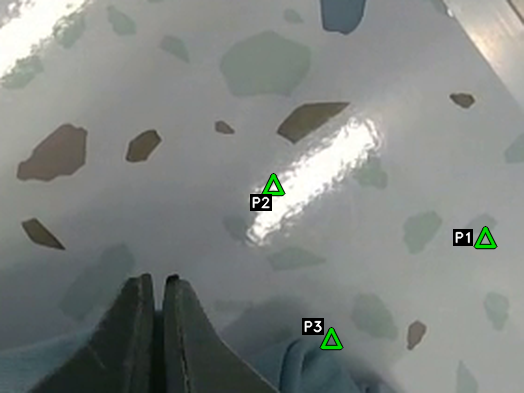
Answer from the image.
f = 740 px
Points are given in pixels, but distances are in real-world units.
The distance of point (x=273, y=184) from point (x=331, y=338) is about 4.8 cm.
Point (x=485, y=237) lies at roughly 20.6 cm from the camera.
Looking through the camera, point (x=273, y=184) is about 19.4 cm away.
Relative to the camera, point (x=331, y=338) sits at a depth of 20.9 cm.
